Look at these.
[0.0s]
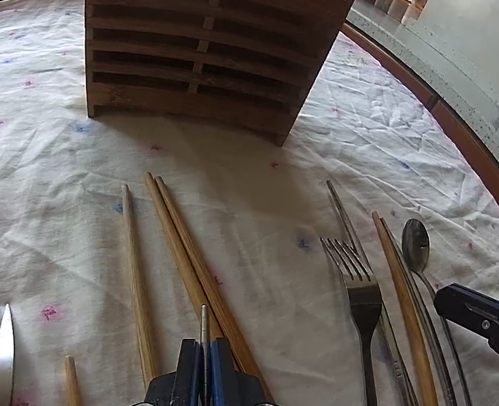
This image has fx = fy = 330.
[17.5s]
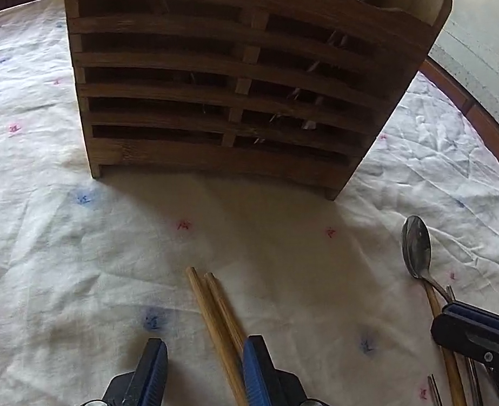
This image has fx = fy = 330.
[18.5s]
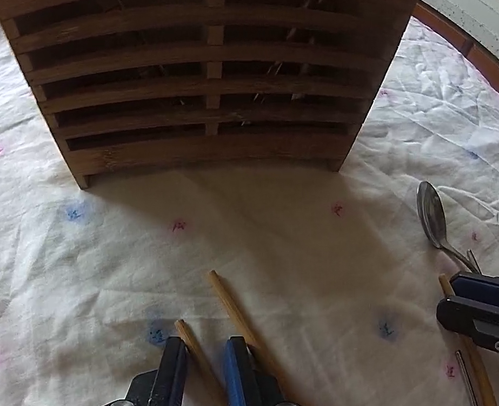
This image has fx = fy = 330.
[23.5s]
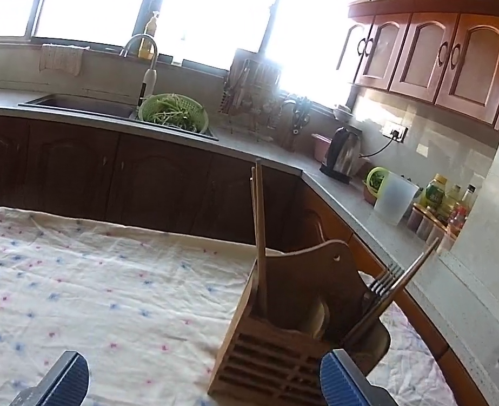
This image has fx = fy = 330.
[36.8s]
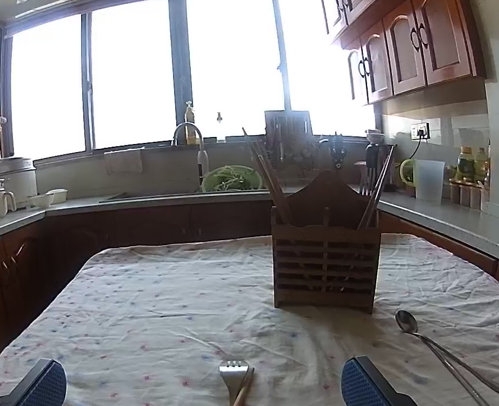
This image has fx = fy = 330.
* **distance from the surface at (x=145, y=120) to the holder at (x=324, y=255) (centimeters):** 197.1
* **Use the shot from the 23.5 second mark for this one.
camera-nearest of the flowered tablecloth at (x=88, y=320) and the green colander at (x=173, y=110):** flowered tablecloth
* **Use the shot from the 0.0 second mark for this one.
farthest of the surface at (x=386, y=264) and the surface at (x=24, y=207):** surface at (x=386, y=264)
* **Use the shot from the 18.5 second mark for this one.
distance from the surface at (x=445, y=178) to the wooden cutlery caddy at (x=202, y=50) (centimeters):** 17.1
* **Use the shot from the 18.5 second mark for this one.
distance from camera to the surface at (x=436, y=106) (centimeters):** 24.5
